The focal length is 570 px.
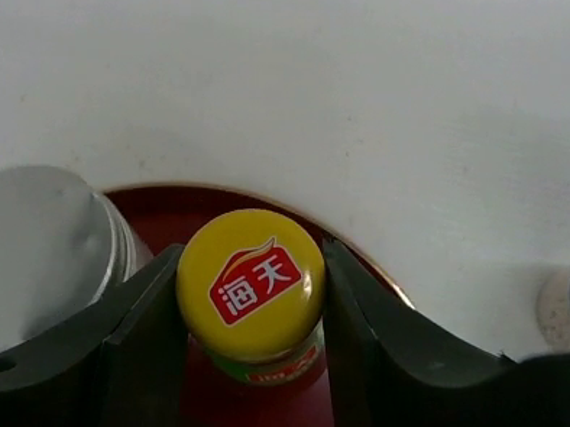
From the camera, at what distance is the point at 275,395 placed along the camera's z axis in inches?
11.69

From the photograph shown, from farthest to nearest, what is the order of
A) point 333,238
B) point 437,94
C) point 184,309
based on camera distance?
point 437,94 → point 333,238 → point 184,309

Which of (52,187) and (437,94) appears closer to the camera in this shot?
(52,187)

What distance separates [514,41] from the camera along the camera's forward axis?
0.37 meters

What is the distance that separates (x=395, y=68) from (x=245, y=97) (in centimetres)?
9.9

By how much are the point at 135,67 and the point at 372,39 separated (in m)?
0.16

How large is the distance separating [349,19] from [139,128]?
0.16 meters

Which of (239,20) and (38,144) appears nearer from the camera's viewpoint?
(38,144)

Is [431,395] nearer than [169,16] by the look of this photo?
Yes

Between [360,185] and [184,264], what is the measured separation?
8.85 inches

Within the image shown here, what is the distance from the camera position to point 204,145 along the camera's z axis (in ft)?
1.13

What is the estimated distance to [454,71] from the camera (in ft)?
1.19

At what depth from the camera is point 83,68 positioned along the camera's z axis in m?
0.36

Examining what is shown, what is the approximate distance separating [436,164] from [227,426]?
189 mm

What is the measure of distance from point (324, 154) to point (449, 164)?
0.246ft

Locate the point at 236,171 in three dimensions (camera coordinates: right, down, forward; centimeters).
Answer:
(-2.9, -2.5, 33.9)

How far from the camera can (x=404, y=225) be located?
0.33 metres

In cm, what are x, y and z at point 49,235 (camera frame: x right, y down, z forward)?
(-6.9, 0.6, 16.6)

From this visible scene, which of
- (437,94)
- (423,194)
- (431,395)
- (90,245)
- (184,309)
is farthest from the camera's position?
(437,94)

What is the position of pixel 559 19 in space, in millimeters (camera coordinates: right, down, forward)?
(185, -131, 379)

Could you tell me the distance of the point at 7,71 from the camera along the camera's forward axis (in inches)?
14.18

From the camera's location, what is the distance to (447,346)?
3.20 inches

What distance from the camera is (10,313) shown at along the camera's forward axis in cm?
16.0
